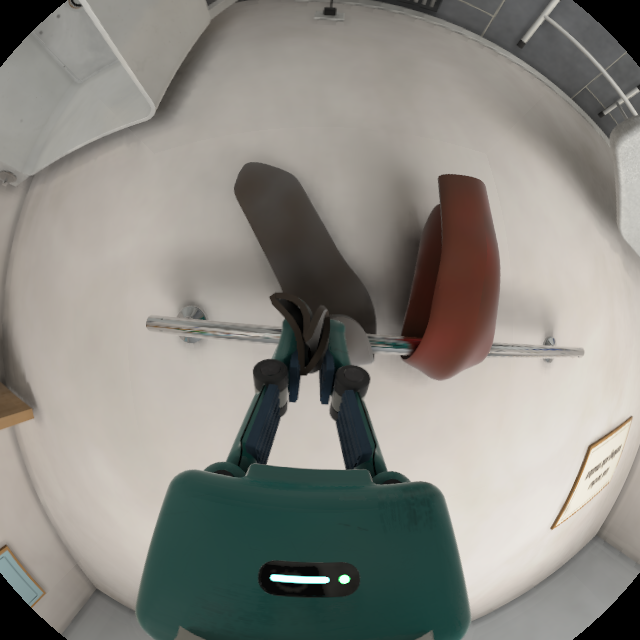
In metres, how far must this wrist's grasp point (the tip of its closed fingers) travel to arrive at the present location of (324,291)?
0.124

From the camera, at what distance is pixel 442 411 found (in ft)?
0.959

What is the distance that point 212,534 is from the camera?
33 millimetres

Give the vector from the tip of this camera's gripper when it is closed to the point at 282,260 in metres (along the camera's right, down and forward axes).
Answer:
(-0.033, -0.076, 0.102)

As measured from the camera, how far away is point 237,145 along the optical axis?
0.286 metres

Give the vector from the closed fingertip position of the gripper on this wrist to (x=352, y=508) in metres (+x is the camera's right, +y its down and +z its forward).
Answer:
(0.012, 0.024, -0.093)

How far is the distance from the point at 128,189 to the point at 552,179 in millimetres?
858

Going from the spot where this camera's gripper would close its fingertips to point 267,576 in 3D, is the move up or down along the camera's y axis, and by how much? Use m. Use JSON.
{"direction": "down", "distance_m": 0.031}

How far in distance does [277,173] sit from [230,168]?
0.099 m

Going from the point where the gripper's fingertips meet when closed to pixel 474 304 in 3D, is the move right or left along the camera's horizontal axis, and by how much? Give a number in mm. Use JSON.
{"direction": "right", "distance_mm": 137}

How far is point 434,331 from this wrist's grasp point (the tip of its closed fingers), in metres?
0.118

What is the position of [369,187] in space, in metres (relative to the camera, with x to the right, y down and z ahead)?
(0.066, -0.178, 0.293)

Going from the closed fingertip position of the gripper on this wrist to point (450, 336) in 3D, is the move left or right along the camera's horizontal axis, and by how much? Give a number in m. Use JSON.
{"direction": "right", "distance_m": 0.118}

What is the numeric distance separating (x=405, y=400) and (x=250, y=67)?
655mm

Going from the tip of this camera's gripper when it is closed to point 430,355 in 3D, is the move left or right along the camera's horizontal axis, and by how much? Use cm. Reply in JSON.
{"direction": "right", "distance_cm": 10.4}

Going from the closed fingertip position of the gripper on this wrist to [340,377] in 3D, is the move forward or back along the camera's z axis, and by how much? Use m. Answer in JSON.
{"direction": "back", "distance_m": 0.036}

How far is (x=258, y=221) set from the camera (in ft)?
0.746

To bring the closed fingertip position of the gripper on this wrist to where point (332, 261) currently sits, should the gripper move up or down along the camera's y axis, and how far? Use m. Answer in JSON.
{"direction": "up", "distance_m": 0.082}

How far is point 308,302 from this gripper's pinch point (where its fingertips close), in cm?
11.3

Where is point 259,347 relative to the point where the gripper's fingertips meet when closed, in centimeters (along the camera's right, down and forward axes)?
(-6.7, 1.6, 14.9)
